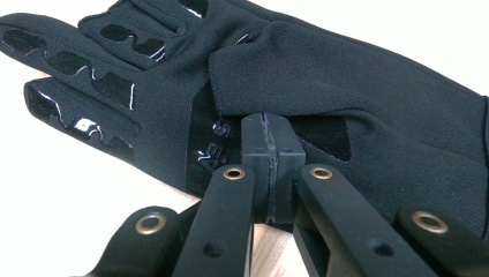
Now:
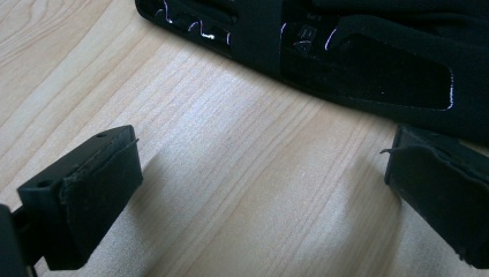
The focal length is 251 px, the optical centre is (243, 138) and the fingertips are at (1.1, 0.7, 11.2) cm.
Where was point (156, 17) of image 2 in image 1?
[49, 120]
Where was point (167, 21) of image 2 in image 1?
[62, 124]
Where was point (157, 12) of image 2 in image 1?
[50, 115]
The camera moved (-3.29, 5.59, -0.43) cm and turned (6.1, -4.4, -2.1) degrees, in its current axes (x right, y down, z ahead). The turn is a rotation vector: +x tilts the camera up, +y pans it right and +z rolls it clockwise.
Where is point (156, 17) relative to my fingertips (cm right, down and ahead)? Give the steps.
In image 1: (49, 120)
Lens distortion: small
Corrected for the turn = (49, 120) rotated by (-6.1, 4.4, 2.1) degrees = (79, 141)
Shift in y = 141 − 17 = 124 px
Pixels from centre = 141 − 138 = 3 px
Depth = (focal length × move down − pixels from centre × move ahead) / shift = (251 × 5.59 − 3 × (-0.43)) / 124 = (1403.09 − (-1.29)) / 124 = 1404.38 / 124 = 11.3 cm
Right of the camera = (x − centre x) × depth / focal length = (156 − 243) × 11.3 / 251 = -3.9 cm
Down from the camera = (y − centre y) × depth / focal length = (17 − 138) × 11.3 / 251 = -5.4 cm
From the fingertips = (right, down, depth) − fingertips = (-3.9, -5.4, 11.3) − (1.1, 0.7, 11.2) = (-5.0, -6.1, 0.1) cm
Between the fingers? no
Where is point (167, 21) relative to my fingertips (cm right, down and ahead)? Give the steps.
In image 1: (62, 124)
Lens distortion: small
Corrected for the turn = (62, 124) rotated by (-6.1, 4.4, 2.1) degrees = (90, 145)
Shift in y = 145 − 21 = 124 px
Pixels from centre = 145 − 138 = 7 px
Depth = (focal length × move down − pixels from centre × move ahead) / shift = (251 × 5.59 − 7 × (-0.43)) / 124 = (1403.09 − (-3.01)) / 124 = 1406.1 / 124 = 11.3 cm
Right of the camera = (x − centre x) × depth / focal length = (167 − 243) × 11.3 / 251 = -3.4 cm
Down from the camera = (y − centre y) × depth / focal length = (21 − 138) × 11.3 / 251 = -5.3 cm
From the fingertips = (right, down, depth) − fingertips = (-3.4, -5.3, 11.3) − (1.1, 0.7, 11.2) = (-4.5, -6.0, 0.1) cm
Between the fingers? no
